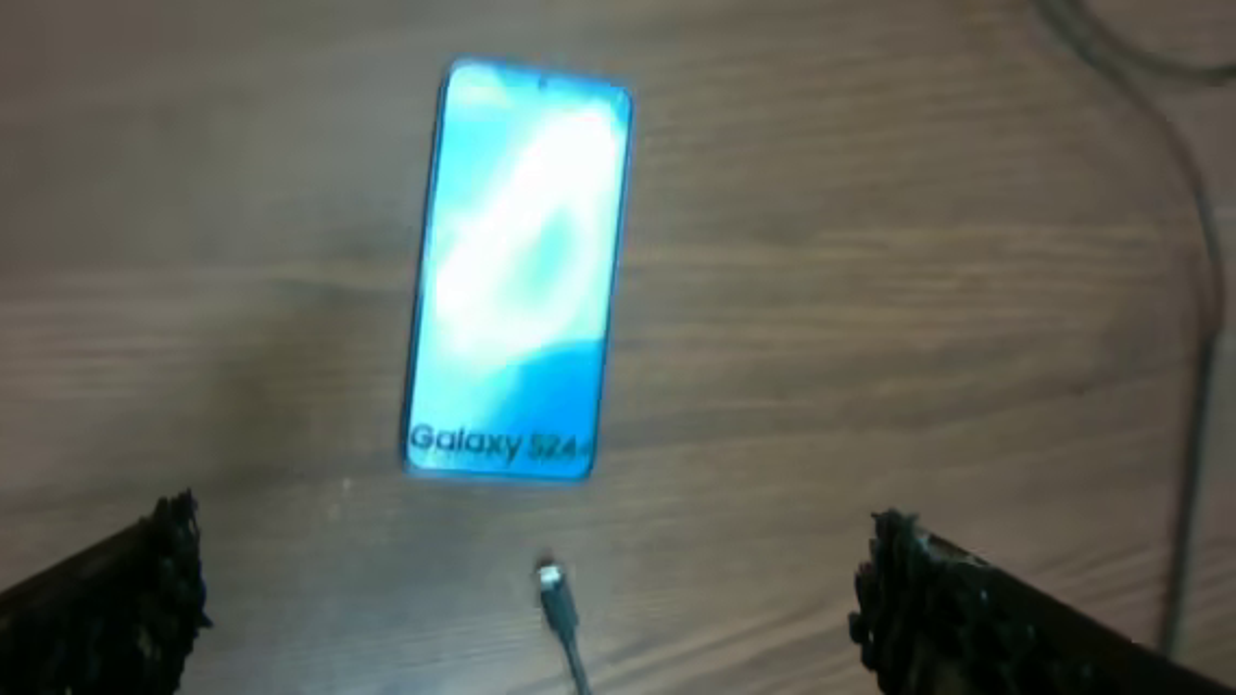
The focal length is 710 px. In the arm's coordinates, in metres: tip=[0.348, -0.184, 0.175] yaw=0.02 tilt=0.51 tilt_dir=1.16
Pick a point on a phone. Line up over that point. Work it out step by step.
Phone: at (533, 127)
Going straight down, the gripper lands at: (435, 395)
Offset right in the picture ≈ 0.036 m
Offset up in the picture ≈ 0.101 m
Picture right, in the arm's axes = (cos(yaw), sin(yaw)) = (cos(0.02), sin(0.02)) = (1.000, 0.020)
Picture up, in the arm's axes = (-sin(yaw), cos(yaw)) = (-0.020, 1.000)
Move = offset right · picture right + offset up · picture up = 0.036 · (1.000, 0.020) + 0.101 · (-0.020, 1.000) = (0.034, 0.102) m
New position = tip + move = (0.348, -0.184) + (0.034, 0.102) = (0.382, -0.082) m
Length of the move = √(0.034² + 0.102²) = 0.108 m
Lined up before moving (within 0.02 m)? 0.108 ≥ 0.02, so no
